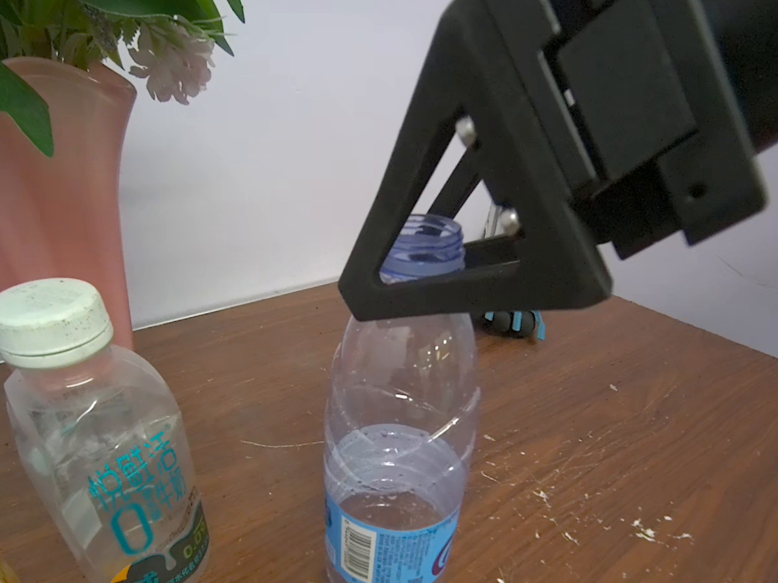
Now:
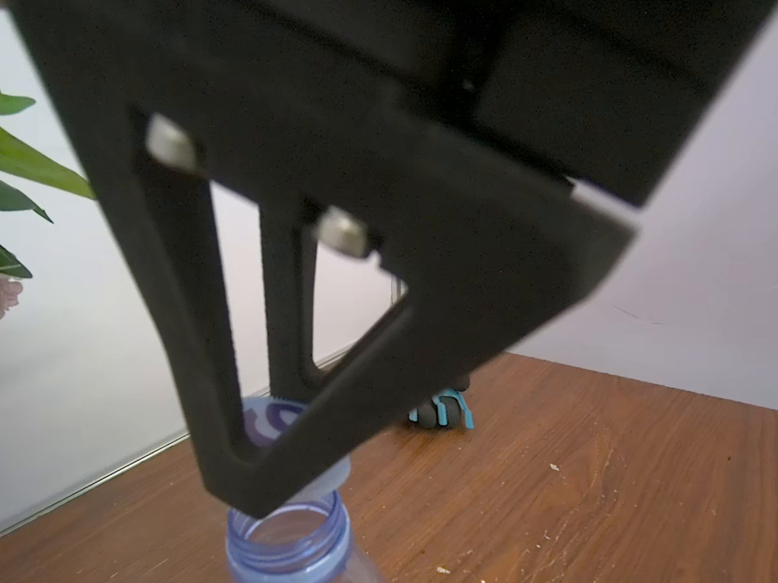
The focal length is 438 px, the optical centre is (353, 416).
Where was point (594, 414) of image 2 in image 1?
[665, 355]
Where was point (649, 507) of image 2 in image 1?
[694, 436]
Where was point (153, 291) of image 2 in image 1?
moved
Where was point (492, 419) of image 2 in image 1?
[564, 338]
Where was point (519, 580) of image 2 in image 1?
[554, 458]
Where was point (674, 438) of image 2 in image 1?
[740, 391]
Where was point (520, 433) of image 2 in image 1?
[586, 354]
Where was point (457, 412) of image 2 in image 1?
[531, 323]
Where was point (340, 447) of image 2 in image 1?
moved
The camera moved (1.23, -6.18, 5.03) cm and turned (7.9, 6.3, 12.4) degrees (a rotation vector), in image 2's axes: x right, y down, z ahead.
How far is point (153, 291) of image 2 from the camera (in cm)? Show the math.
Match in image 1: it moved, so can't triangulate
Estimated depth ≈ 6.1 cm
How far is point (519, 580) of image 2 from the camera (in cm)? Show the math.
Match in image 1: (554, 458)
Lens distortion: small, but non-square pixels can throw off triangulation
Estimated depth ≈ 32.1 cm
